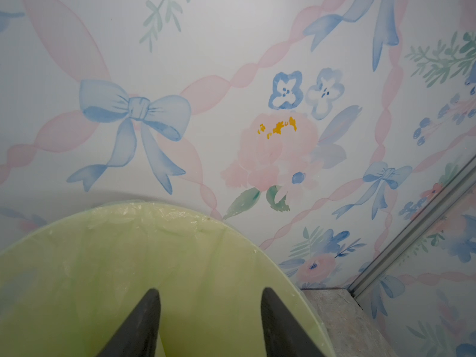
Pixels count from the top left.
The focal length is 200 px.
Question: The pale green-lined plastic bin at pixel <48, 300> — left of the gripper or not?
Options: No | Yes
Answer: Yes

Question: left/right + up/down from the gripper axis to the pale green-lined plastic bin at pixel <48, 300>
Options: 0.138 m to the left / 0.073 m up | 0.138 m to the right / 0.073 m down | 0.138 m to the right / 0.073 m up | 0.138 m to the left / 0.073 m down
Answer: 0.138 m to the left / 0.073 m down

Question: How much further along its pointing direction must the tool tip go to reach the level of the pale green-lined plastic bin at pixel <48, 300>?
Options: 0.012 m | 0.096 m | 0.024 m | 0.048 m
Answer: 0.048 m

